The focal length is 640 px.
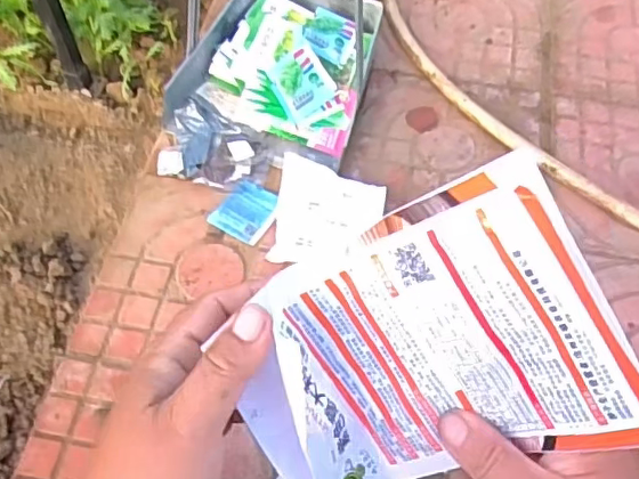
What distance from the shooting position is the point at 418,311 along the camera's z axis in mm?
293

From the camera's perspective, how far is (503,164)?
0.235 m

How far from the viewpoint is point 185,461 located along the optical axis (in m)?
0.251

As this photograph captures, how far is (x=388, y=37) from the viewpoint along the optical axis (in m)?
1.123

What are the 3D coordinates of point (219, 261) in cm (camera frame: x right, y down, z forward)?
(-14.0, 3.1, 90.7)

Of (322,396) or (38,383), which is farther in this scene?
(38,383)

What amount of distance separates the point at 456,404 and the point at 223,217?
2.195 feet

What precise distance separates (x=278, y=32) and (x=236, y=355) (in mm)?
861

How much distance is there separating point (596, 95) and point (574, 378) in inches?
35.71

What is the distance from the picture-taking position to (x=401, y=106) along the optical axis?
1.046m

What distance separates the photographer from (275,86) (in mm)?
996

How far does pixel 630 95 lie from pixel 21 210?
976mm

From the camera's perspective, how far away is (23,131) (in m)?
1.074

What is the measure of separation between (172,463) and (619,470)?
180 mm

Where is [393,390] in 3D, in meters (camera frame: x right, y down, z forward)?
(0.037, 0.075, 0.317)

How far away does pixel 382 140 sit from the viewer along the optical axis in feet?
3.342

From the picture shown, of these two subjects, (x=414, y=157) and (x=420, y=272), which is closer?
(x=420, y=272)

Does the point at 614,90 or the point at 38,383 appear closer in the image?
the point at 38,383

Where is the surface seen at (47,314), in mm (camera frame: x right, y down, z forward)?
(-355, 98, 856)

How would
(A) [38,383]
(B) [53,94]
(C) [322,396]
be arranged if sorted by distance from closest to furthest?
(C) [322,396] < (A) [38,383] < (B) [53,94]

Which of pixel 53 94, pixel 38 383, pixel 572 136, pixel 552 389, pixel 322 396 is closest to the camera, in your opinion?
pixel 552 389

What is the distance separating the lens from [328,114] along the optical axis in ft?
3.285

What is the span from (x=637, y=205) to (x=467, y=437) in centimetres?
76.3
